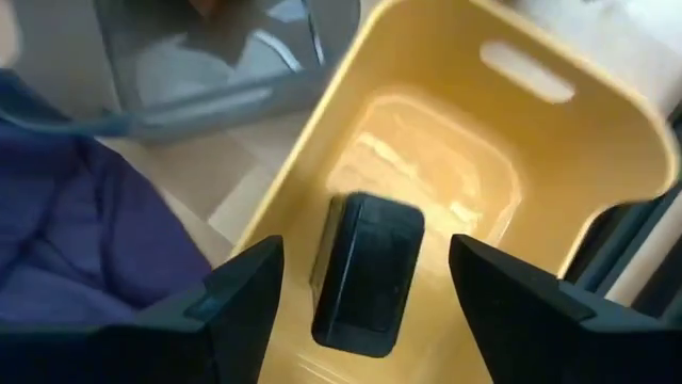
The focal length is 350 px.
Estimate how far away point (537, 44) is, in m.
0.144
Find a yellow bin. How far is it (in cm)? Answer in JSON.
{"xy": [468, 139], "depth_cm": 21.7}
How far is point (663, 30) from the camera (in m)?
0.234
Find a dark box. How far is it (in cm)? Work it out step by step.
Location: (367, 271)
Opposite edges: (342, 350), (382, 197)
Span in pixels = sqrt((382 - 342)^2 + (350 - 197)^2) = 158 px
Real span: about 5.8 cm
Distance from the camera = focal length * real span / span in pixels = 350 * 5.8 / 158 = 12.8 cm
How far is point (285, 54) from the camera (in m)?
0.212
